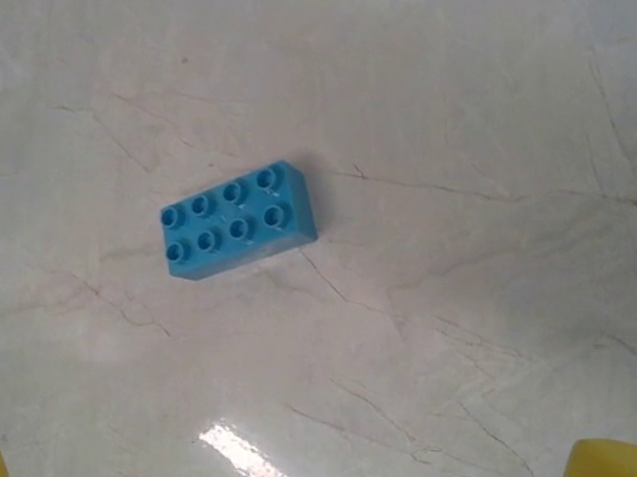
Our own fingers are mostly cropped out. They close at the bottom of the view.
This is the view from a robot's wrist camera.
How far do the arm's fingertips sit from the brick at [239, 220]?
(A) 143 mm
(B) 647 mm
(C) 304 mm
A
